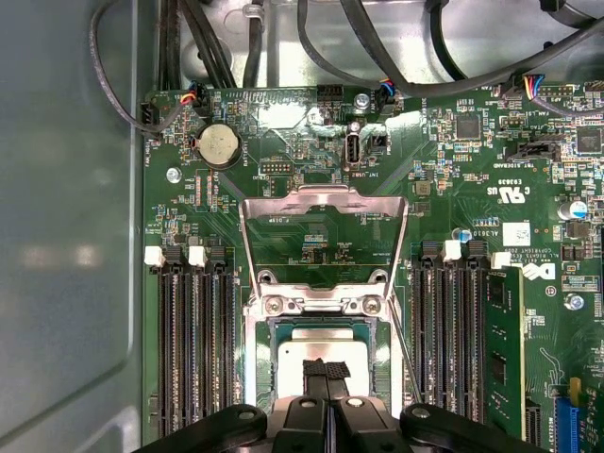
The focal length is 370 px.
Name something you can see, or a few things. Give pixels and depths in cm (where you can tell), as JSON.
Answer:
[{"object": "cpu cover", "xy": [326, 198]}, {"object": "locking lever", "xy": [406, 354], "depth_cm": 17.8}]

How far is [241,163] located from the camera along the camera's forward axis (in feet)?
0.613

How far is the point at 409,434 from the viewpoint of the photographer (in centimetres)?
10.0

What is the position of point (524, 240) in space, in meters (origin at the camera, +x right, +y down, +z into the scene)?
(0.108, 0.004, 0.179)

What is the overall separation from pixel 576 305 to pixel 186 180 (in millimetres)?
199

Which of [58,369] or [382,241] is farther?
[382,241]

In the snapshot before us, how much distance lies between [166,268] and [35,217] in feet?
0.217

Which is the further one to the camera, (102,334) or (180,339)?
(180,339)

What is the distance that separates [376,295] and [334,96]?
9.9cm

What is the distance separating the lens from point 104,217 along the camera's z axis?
161 mm

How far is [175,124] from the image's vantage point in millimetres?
189

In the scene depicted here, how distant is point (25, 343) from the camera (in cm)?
11.6

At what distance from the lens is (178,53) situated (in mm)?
206

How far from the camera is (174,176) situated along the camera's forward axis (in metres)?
0.187

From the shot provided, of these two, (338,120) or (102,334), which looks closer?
(102,334)

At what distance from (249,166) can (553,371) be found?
178 mm

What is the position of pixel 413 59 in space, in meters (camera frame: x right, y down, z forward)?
(0.060, -0.092, 0.198)

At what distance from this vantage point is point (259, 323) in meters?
0.182
